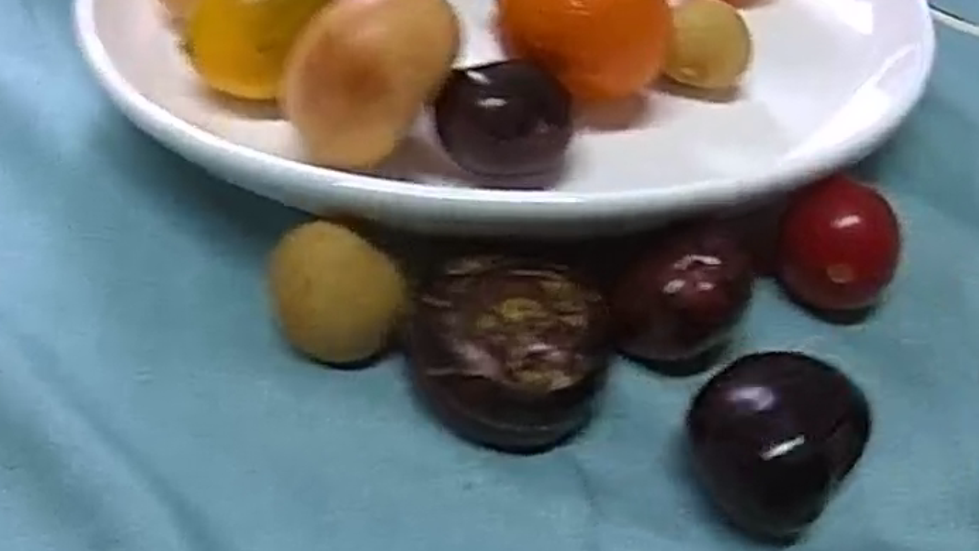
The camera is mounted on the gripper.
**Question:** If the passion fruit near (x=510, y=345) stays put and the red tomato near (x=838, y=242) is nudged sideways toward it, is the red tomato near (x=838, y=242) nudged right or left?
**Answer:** Left

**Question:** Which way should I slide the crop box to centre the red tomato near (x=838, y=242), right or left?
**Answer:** Right

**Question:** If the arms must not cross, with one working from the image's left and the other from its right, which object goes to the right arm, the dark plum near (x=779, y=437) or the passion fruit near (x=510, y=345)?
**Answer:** The dark plum

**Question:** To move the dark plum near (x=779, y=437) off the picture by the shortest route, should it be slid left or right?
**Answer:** Right

